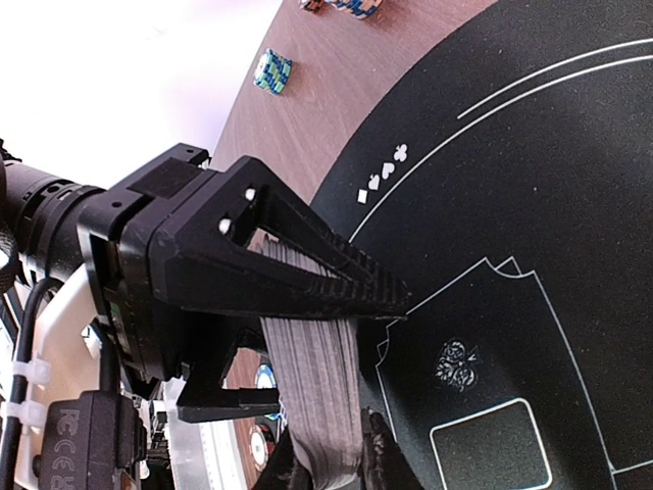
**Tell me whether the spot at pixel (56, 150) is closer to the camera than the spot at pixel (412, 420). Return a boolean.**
False

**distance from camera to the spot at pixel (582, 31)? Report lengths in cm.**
Around 8.4cm

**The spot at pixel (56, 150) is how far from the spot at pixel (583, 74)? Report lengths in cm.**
Around 76.2cm

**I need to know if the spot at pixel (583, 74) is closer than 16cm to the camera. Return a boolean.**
True

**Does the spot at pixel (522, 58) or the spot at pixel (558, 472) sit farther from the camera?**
The spot at pixel (522, 58)

